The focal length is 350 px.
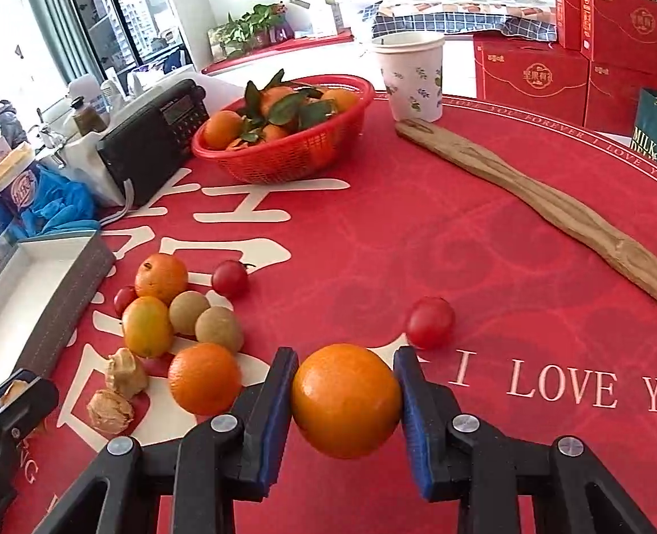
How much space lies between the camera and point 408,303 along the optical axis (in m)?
0.178

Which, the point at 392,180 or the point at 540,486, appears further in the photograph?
the point at 392,180

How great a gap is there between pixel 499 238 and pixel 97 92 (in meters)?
0.417

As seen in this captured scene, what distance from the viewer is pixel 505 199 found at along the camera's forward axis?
8.41 inches

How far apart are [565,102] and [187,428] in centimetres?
137.5

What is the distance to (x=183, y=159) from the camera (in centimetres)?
38.0

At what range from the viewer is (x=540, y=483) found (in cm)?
5.8

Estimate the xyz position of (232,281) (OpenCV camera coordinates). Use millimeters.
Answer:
(-57, 9, 203)

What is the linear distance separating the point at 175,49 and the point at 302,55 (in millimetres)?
823

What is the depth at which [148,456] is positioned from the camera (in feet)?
0.222

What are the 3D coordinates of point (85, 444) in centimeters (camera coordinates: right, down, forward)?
(-15.2, 10.9, 15.9)

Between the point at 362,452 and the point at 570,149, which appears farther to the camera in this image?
the point at 570,149

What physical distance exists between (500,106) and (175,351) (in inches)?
14.53

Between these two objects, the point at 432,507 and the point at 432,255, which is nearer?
the point at 432,507

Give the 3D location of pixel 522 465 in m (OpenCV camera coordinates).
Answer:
(0.044, 0.046, 0.062)

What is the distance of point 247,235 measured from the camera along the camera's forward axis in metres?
0.253

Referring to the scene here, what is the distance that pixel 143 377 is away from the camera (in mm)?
173

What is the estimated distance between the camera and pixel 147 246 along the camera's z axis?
283 millimetres

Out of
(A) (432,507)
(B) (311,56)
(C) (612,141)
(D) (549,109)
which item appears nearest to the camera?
(A) (432,507)

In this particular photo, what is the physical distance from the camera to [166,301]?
207 millimetres

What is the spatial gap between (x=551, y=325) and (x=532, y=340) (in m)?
0.014

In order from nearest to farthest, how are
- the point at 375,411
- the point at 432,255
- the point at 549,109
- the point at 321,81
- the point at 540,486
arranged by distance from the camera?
the point at 540,486 → the point at 375,411 → the point at 432,255 → the point at 321,81 → the point at 549,109

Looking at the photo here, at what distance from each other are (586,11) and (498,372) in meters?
1.320
